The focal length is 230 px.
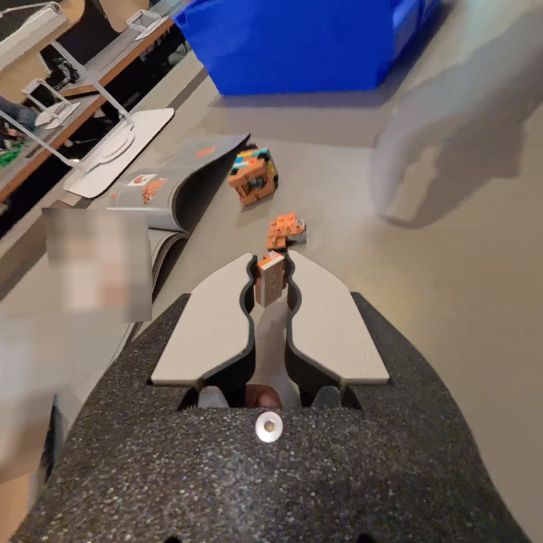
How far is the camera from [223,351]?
0.07m

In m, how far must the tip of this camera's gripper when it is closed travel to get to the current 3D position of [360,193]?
0.11

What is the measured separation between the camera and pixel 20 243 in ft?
1.30

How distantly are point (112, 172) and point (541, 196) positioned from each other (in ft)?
1.68

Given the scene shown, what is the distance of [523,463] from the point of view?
97 millimetres

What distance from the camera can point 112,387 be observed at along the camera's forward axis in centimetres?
6.1

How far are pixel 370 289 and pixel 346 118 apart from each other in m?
0.20

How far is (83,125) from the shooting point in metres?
1.32

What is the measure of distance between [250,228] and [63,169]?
1846 millimetres

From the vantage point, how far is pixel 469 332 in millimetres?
123

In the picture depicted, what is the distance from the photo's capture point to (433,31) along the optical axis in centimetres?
26.3

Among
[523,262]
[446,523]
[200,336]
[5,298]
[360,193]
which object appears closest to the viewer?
[446,523]

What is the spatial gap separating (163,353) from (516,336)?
0.17 meters

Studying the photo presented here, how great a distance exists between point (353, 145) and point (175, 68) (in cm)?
60.2

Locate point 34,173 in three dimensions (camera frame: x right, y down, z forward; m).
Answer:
(-1.368, -0.565, 1.314)

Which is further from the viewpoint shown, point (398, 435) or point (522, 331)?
point (522, 331)

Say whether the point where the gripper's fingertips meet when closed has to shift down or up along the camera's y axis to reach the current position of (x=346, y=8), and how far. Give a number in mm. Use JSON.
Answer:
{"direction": "up", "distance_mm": 224}

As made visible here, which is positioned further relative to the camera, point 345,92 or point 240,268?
point 345,92

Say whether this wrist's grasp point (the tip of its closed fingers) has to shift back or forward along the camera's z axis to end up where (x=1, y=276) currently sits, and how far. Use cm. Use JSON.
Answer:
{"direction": "forward", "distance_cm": 21.5}

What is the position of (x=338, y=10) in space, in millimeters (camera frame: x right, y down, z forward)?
(61, -236, 206)

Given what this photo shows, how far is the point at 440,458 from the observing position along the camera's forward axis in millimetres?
48

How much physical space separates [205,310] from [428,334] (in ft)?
0.41

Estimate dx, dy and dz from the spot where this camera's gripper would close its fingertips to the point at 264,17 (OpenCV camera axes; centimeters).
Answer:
(-0.7, -26.2, 10.0)

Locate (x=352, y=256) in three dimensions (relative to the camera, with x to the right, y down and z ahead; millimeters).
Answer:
(60, -11, 169)

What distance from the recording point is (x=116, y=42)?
1.67 meters

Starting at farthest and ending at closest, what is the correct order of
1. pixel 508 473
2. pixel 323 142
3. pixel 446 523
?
pixel 323 142, pixel 508 473, pixel 446 523
